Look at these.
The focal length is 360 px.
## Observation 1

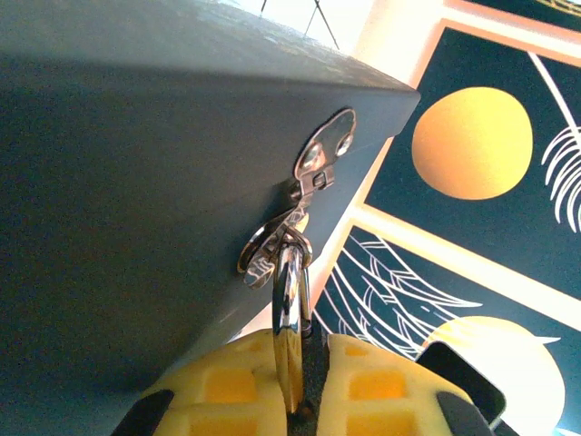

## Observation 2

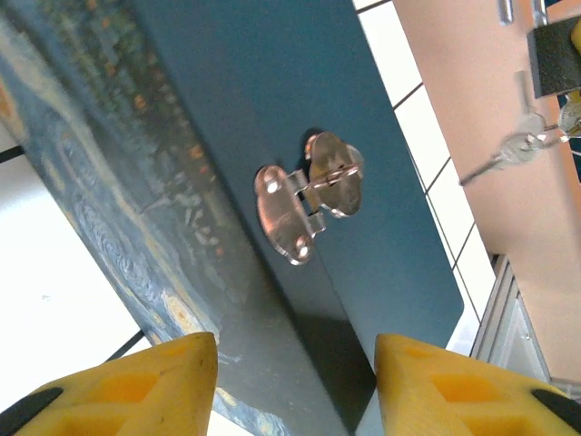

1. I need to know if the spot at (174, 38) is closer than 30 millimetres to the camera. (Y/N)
N
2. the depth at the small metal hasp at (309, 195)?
I'd estimate 85 millimetres.
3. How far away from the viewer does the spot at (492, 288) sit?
506 millimetres.
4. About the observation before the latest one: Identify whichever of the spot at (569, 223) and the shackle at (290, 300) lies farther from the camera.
The spot at (569, 223), I'd say.
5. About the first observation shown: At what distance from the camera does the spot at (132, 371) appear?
About 65 millimetres from the camera.
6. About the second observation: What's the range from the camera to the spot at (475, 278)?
Somewhere near 469 millimetres.
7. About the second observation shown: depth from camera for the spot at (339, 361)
Roughly 79 millimetres from the viewpoint.
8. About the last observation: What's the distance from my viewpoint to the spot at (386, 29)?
Depth: 384 millimetres.
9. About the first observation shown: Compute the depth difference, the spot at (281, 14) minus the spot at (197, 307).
237 millimetres farther.
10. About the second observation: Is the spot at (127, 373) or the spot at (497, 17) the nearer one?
The spot at (127, 373) is closer to the camera.
